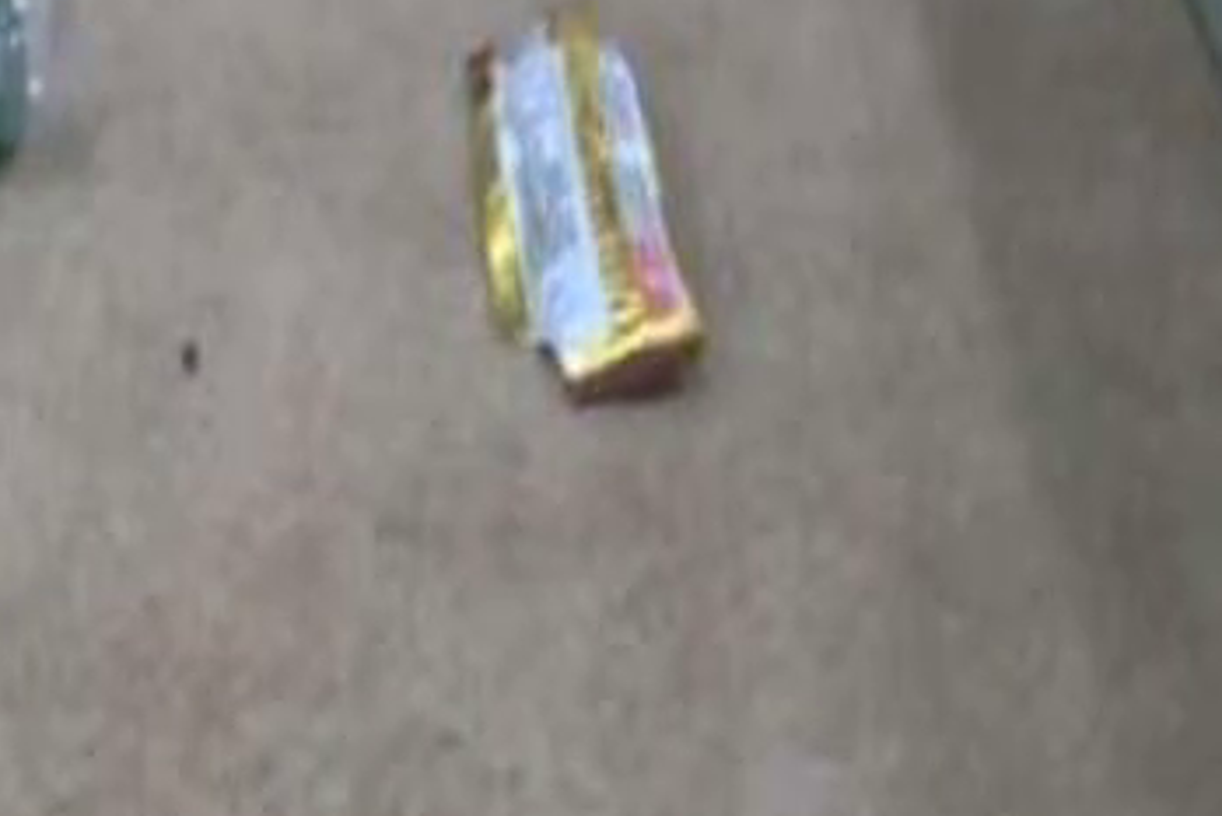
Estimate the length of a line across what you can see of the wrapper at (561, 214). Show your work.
True span ≈ 7.4 cm
Edge pixels: (480, 236), (663, 187)
Span in the image = √((663 - 480)² + (236 - 187)²) = 189 px
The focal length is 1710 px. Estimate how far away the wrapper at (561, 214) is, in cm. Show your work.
Depth = focal length × true span / span in the image = 1710 × 7.4 / 189 = 67.0 cm
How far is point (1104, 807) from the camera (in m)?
0.507
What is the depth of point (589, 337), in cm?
62.9
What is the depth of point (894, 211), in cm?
69.4
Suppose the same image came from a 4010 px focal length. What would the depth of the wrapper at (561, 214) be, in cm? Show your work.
Depth = focal length × true span / span in the image = 4010 × 7.4 / 189 = 157.0 cm
